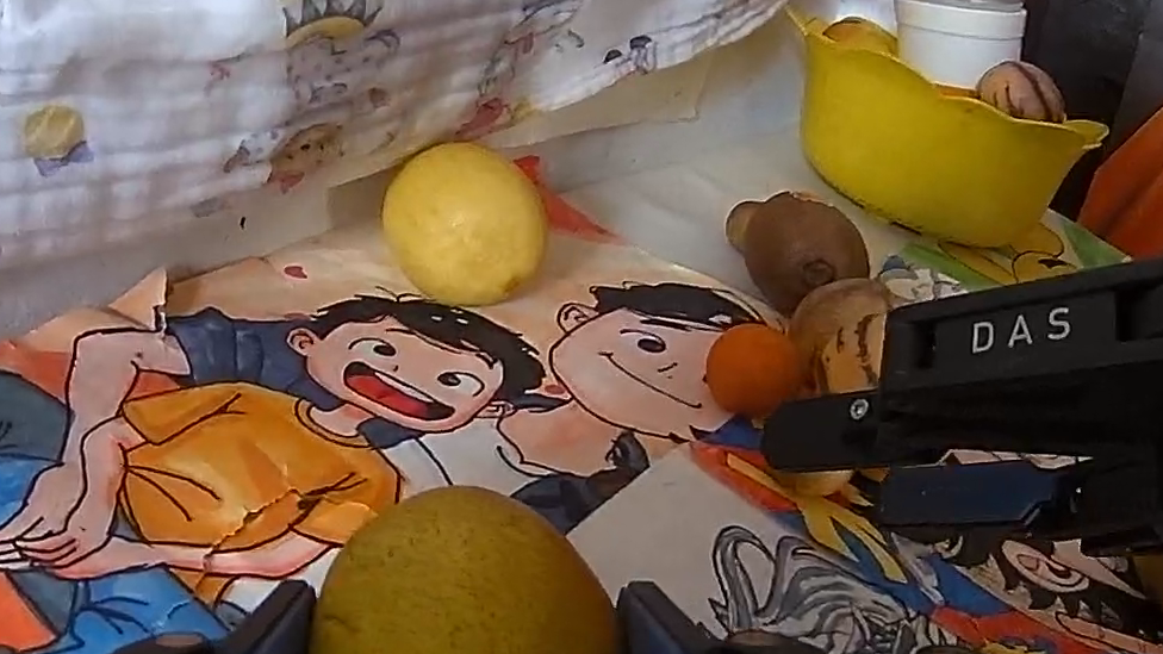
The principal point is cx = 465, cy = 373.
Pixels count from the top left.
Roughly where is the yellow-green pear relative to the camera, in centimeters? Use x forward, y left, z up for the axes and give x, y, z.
(12.3, 0.0, -3.7)
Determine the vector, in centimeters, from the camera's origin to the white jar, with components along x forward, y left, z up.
(41.3, -27.9, 20.2)
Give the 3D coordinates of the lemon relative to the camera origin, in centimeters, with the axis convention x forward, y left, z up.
(29.1, 0.0, 5.6)
